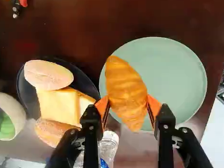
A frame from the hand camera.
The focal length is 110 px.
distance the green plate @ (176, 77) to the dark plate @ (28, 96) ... 17 inches.
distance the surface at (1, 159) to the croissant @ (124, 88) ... 124 inches.
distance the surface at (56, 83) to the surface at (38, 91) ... 3 inches.
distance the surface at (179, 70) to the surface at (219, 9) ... 5 inches.
